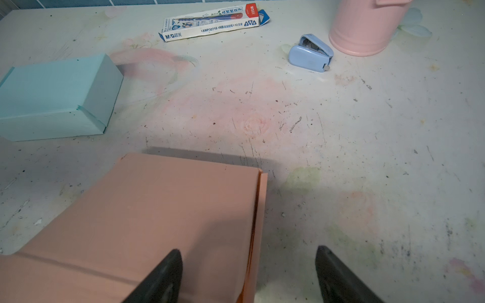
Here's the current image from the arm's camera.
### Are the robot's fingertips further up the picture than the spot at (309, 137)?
No.

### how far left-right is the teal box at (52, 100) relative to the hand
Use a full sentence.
The sideways correction needed to align the end effector with the teal box at (52, 100) is 25.4 centimetres to the left.

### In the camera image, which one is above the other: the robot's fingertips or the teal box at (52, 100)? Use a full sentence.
The teal box at (52, 100) appears above the robot's fingertips in the camera image.

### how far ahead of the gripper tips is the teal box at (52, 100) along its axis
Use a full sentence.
The gripper's remaining advance to be level with the teal box at (52, 100) is 17.6 centimetres.

